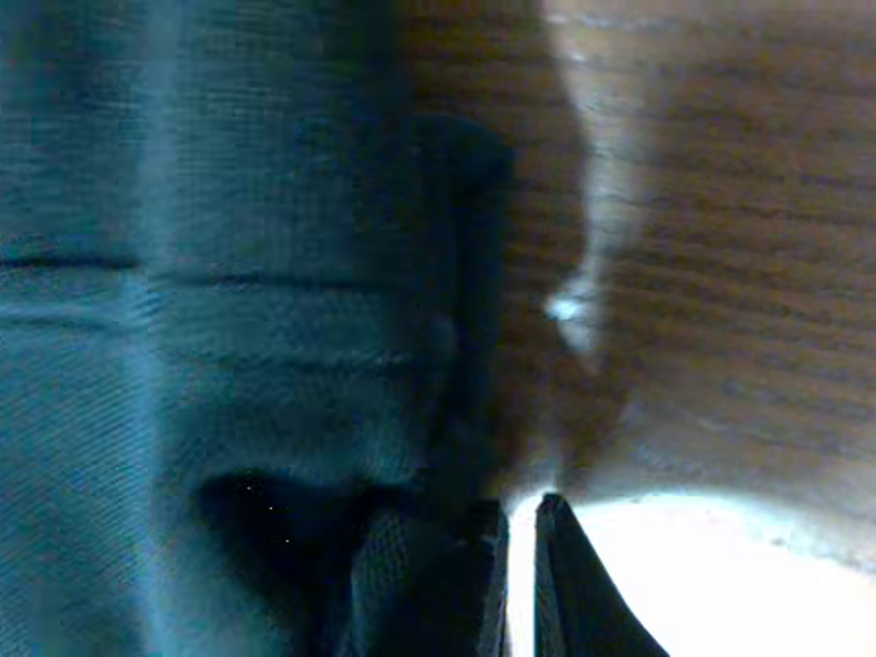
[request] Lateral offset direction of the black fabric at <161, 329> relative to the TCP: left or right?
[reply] left
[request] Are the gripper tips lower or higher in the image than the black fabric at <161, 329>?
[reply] lower
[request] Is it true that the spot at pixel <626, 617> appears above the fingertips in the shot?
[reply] no
